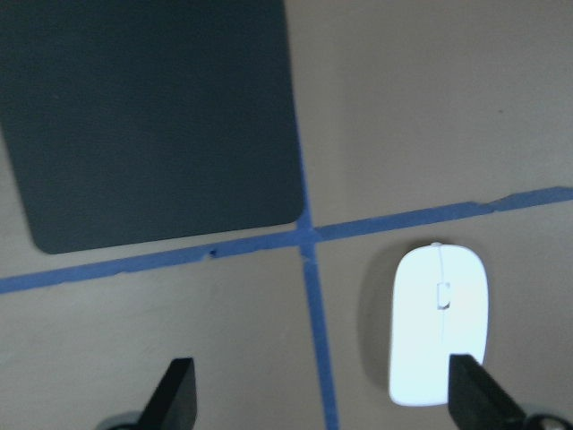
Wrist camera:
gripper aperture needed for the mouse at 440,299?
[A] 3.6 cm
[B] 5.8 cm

B

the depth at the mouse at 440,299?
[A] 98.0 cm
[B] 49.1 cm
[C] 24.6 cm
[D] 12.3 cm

C

